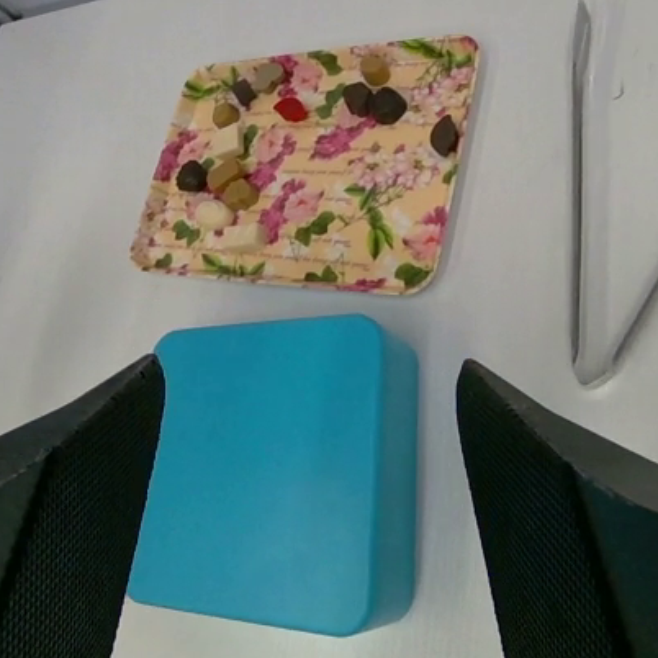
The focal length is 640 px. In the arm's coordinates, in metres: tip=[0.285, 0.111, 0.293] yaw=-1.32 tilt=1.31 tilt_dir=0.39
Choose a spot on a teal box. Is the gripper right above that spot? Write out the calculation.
Teal box: pixel (279, 519)
Spot straight below the gripper: (539, 492)
Offset right in the picture ≈ -0.137 m
Offset up in the picture ≈ -0.015 m
Picture right, in the arm's axes = (cos(yaw), sin(yaw)) = (cos(-1.32), sin(-1.32)) = (0.248, -0.969)
Picture up, in the arm's axes = (-sin(yaw), cos(yaw)) = (0.969, 0.248)
Move = offset right × picture right + offset up × picture up = -0.137 × (0.248, -0.969) + (-0.015) × (0.969, 0.248) = (-0.049, 0.129) m
Target = tip + move = (0.285, 0.111) + (-0.049, 0.129) = (0.236, 0.240) m
Distance to move = √((-0.049)² + 0.129²) = 0.138 m
Lined up (within 0.02 m)? 0.138 ≥ 0.02, so no
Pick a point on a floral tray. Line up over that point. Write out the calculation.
Floral tray: pixel (356, 192)
Spot straight below the gripper: (539, 492)
Offset right in the picture ≈ -0.108 m
Offset up in the picture ≈ 0.229 m
Picture right, in the arm's axes = (cos(yaw), sin(yaw)) = (cos(-1.32), sin(-1.32)) = (0.248, -0.969)
Picture up, in the arm's axes = (-sin(yaw), cos(yaw)) = (0.969, 0.248)
Move = offset right × picture right + offset up × picture up = -0.108 × (0.248, -0.969) + 0.229 × (0.969, 0.248) = (0.195, 0.161) m
Target = tip + move = (0.285, 0.111) + (0.195, 0.161) = (0.480, 0.272) m
Distance to move = √(0.195² + 0.161²) = 0.253 m
Lined up before moving (within 0.02 m)? 0.253 ≥ 0.02, so no
